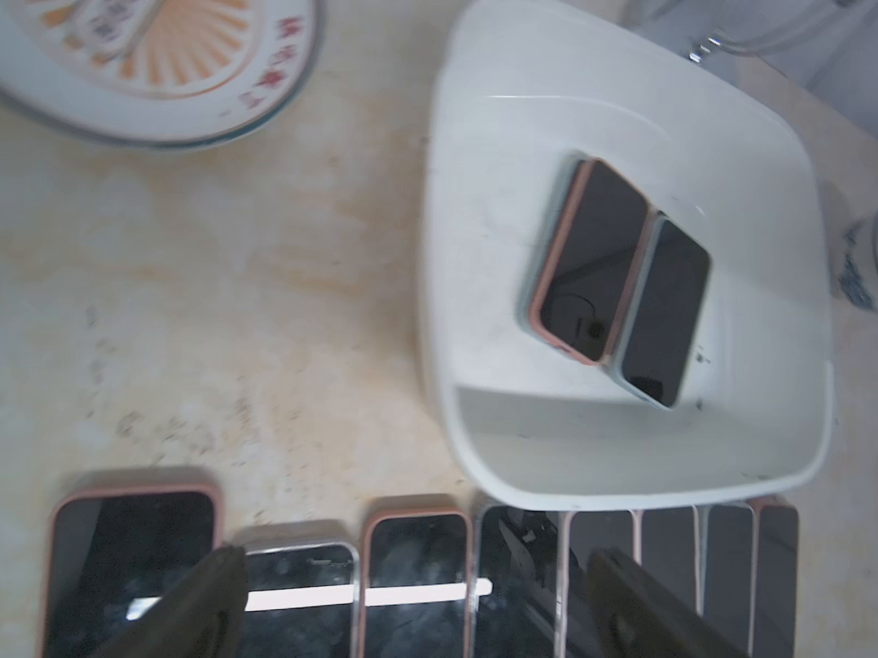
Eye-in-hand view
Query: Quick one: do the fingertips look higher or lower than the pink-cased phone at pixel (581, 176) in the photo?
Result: lower
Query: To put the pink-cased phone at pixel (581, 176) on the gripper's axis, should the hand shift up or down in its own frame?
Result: up
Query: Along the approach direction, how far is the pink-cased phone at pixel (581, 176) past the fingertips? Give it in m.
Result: ~0.253 m
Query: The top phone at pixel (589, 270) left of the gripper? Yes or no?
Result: no
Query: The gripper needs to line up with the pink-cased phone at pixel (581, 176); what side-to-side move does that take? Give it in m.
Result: 0.141 m right
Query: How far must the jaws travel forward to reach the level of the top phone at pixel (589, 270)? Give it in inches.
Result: ~8.3 in
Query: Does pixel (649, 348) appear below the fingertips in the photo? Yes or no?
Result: no
